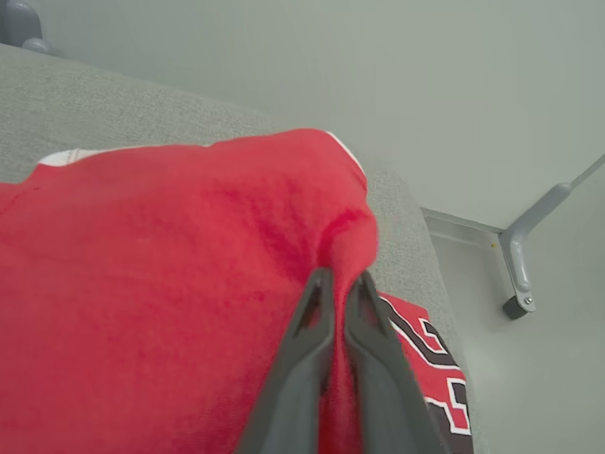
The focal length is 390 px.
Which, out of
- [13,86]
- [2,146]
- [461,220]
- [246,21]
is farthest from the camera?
[461,220]

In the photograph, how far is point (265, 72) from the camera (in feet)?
2.002

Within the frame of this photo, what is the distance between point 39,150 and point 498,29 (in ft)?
1.917

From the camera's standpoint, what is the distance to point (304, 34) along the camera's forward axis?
1.861 feet

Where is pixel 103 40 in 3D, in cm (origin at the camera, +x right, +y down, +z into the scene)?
(-27.9, -26.3, 57.3)

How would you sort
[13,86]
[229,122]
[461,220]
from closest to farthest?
[13,86]
[229,122]
[461,220]

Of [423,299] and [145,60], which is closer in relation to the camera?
[423,299]

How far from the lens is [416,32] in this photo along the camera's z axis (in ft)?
1.839

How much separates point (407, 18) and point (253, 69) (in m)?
0.233

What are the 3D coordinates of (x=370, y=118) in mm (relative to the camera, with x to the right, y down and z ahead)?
(115, -183, 667)

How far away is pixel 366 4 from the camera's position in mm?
535

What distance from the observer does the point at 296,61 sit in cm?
59.6

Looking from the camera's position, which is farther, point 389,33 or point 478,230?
point 478,230

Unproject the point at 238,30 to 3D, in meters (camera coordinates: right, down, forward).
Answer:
(-0.088, -0.273, 0.564)

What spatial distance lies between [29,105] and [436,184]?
2.261 feet

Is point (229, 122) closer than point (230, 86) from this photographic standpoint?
Yes

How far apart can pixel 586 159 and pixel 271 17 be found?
0.630 meters

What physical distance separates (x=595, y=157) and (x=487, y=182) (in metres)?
0.200

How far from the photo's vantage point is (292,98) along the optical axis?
64.1 cm

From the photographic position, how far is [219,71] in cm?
60.9

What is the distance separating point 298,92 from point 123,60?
0.260 m

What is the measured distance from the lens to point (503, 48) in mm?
572

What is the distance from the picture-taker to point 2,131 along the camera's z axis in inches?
9.25
